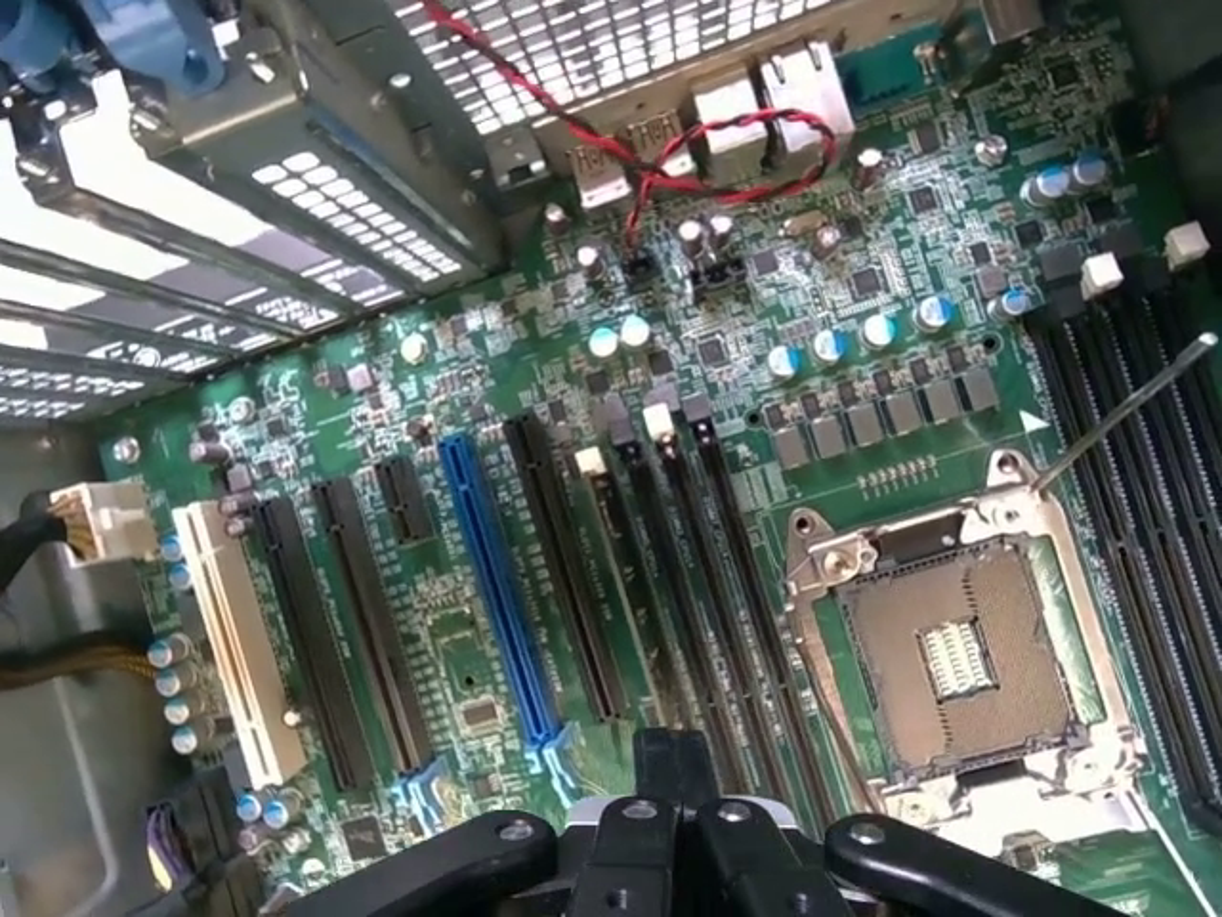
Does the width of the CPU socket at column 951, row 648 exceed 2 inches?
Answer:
Yes.
